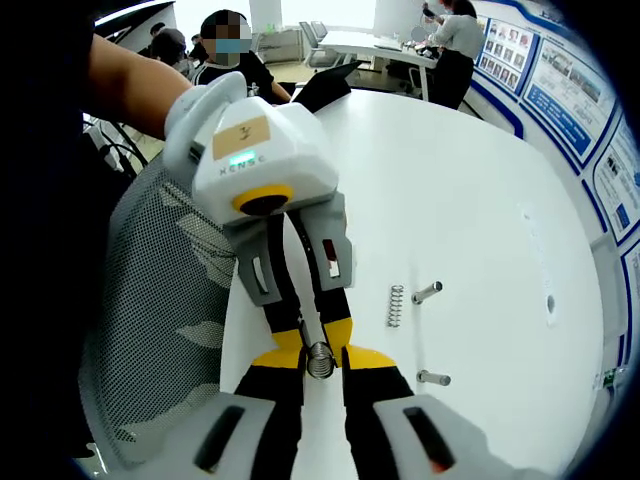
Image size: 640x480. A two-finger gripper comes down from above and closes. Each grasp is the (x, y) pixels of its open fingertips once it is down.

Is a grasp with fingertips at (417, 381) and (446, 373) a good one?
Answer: Yes

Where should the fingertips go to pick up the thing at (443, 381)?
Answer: [[412, 383], [451, 373]]

